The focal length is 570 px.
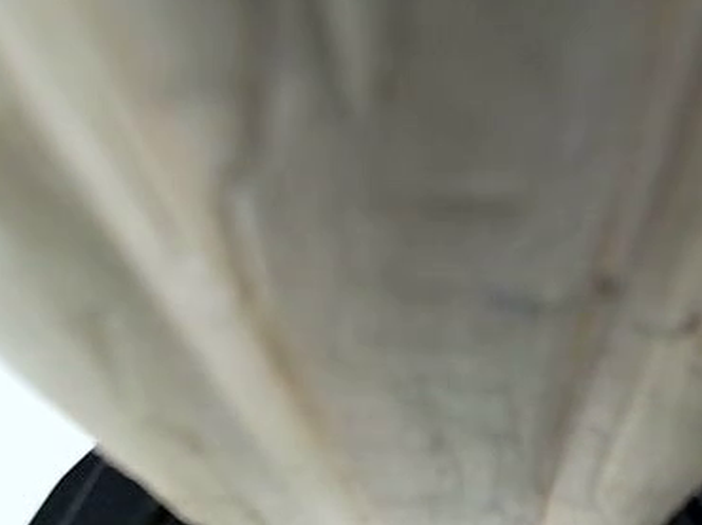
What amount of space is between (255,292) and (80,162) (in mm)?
15

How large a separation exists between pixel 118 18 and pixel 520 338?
3.6 cm

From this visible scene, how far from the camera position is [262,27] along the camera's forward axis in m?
0.037

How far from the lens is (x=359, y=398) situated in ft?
0.168

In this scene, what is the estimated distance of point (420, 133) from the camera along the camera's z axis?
38 mm

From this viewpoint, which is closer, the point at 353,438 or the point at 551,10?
the point at 551,10

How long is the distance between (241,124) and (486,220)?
18 mm

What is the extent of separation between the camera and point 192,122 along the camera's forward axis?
0.040 metres

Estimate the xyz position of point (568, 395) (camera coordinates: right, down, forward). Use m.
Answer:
(0.019, 0.012, 0.048)

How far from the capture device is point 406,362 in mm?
48

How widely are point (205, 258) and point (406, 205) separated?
0.016 metres

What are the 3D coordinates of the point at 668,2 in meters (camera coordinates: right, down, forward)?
(0.019, -0.016, 0.033)

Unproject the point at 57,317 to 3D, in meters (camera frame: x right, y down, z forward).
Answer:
(-0.023, 0.004, 0.051)

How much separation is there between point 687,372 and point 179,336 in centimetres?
4.3

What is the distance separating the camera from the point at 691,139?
0.036 meters

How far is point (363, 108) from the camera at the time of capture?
0.038 meters

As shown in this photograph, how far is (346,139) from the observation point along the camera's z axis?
0.039 metres

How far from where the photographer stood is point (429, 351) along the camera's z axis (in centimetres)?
4.7
